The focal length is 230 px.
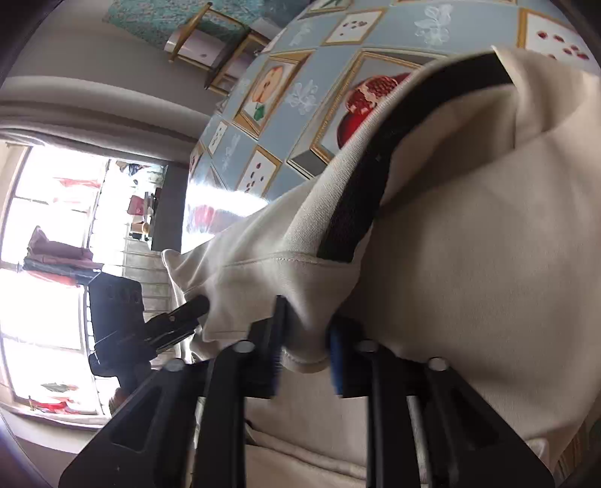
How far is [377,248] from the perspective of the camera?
0.102 m

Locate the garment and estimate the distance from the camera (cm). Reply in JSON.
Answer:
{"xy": [469, 262], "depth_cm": 7.2}

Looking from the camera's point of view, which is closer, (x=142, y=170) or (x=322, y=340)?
(x=322, y=340)

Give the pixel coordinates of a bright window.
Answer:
(47, 220)

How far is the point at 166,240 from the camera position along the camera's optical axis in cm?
125.7

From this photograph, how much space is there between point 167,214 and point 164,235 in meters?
0.129

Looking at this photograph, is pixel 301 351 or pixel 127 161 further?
pixel 127 161

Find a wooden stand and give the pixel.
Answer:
(210,49)

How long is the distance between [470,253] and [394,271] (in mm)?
34

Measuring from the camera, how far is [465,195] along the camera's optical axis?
7.5 cm

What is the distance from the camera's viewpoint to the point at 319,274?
90 mm

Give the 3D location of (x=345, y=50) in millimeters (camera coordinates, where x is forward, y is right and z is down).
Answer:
(147, 35, -173)

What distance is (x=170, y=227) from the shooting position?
4.135 ft

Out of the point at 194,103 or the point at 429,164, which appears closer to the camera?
the point at 429,164

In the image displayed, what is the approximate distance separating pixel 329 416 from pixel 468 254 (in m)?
0.109

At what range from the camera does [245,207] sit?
0.707ft

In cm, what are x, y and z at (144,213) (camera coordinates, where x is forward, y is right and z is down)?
(119.4, -101.1, -21.2)

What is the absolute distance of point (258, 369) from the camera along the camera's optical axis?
0.066m

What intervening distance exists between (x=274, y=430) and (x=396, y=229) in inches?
6.41

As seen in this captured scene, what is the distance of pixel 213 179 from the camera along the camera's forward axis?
0.303 m
